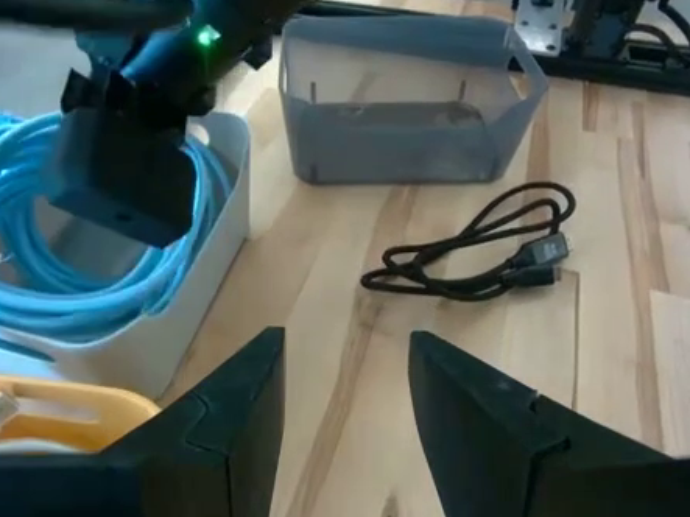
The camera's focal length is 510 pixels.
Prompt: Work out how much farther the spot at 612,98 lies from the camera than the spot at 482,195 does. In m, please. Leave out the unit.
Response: 0.11

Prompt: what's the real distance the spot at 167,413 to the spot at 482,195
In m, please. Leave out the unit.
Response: 0.38

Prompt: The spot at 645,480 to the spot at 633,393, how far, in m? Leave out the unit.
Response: 0.30

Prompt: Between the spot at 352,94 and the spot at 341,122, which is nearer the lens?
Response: spot at 341,122

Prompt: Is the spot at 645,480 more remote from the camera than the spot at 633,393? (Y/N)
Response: N

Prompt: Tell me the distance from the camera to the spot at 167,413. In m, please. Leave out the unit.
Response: 0.07

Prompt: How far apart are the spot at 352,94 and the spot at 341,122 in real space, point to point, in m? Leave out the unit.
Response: 0.15

